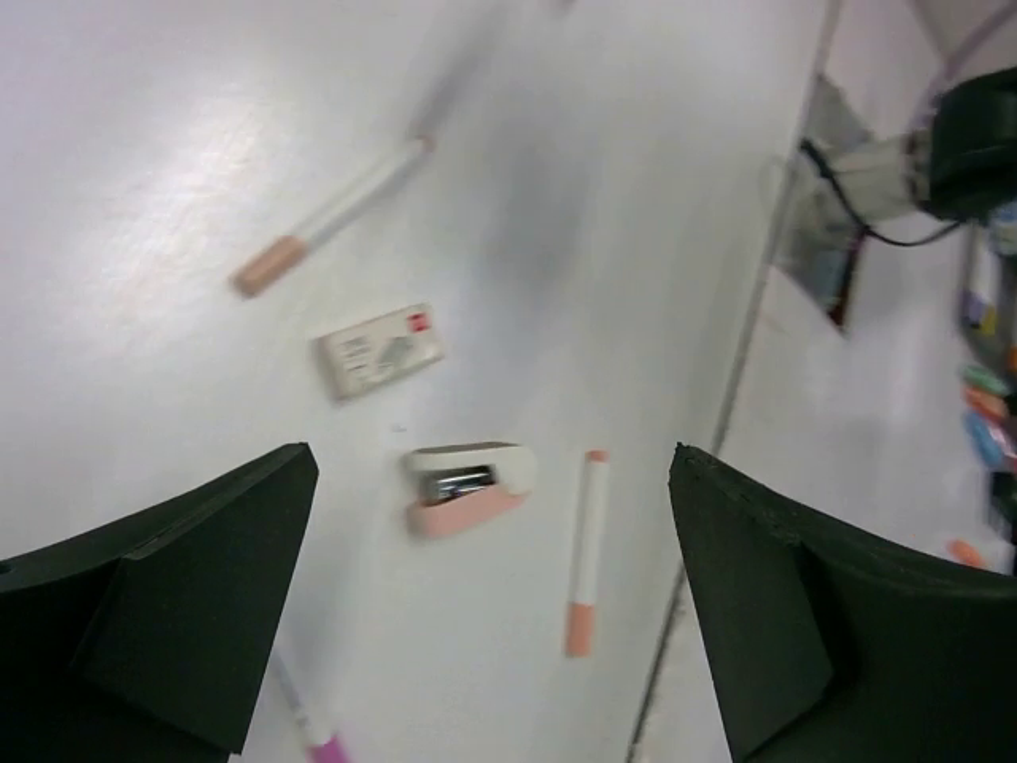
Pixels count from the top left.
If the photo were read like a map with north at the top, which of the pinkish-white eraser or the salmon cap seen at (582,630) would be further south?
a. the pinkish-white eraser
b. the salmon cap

b

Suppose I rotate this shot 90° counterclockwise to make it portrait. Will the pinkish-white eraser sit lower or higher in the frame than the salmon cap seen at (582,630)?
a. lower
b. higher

a

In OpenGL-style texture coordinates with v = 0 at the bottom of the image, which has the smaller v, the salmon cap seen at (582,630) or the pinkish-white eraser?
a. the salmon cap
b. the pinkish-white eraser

a

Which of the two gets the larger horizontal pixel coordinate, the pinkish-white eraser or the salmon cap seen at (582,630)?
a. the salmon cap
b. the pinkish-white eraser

a

